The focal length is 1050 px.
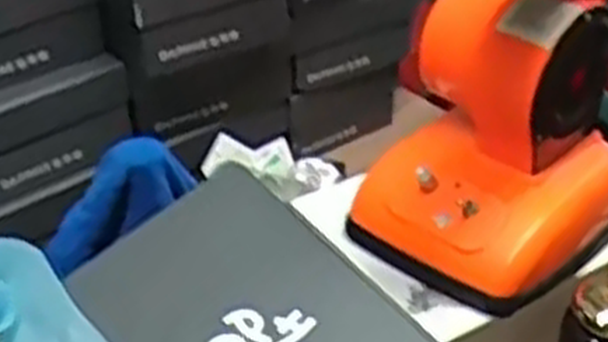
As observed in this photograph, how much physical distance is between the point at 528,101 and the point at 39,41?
1.438 ft

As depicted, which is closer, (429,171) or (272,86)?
(429,171)

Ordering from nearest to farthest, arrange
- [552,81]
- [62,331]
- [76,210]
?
[62,331], [552,81], [76,210]

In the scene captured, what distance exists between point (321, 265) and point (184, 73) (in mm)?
323

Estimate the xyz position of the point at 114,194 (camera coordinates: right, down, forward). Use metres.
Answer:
(-0.151, 0.019, 0.857)

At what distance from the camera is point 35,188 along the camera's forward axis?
0.998 meters

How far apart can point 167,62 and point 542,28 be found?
1.151 feet

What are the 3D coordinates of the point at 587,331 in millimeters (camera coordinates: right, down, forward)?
(215, 122, 775)

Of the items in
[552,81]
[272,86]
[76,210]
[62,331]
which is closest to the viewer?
[62,331]

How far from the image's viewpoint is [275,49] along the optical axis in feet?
3.446

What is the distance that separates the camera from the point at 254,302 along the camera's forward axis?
72.2 cm

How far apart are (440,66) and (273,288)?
0.835 feet

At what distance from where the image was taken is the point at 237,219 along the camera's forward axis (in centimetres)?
75.6

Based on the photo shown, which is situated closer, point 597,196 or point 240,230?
point 240,230

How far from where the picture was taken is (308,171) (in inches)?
42.10

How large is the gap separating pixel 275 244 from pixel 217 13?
31.2 centimetres

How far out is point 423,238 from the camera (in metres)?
0.831

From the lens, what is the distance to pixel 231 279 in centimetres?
73.5

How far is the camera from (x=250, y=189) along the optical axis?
77.5 centimetres

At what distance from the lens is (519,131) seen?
2.670 feet

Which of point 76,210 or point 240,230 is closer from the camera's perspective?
point 240,230

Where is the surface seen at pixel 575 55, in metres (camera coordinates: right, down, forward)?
(0.209, -0.090, 0.798)

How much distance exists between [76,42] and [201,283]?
1.124 ft
